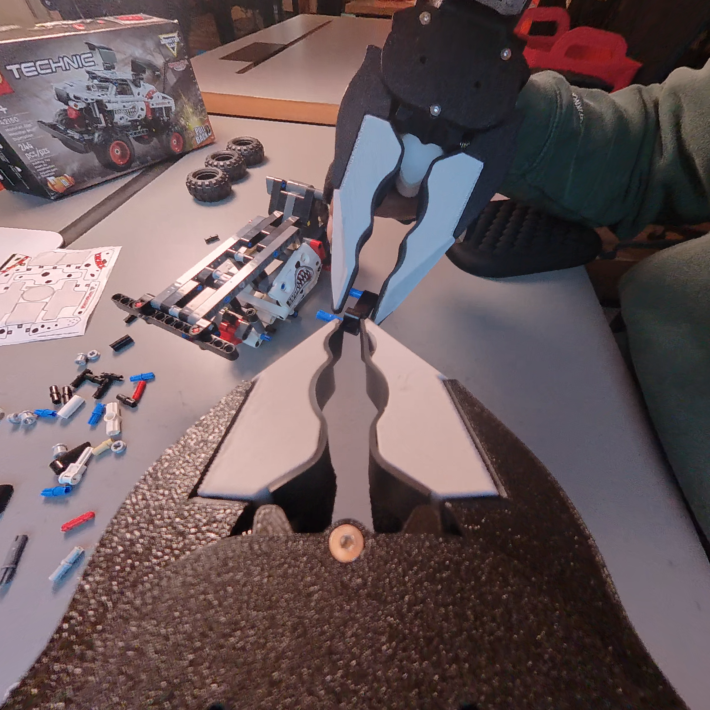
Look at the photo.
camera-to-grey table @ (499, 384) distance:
0.24 m.
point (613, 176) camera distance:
0.27 m.
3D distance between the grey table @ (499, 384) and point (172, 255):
0.36 m.
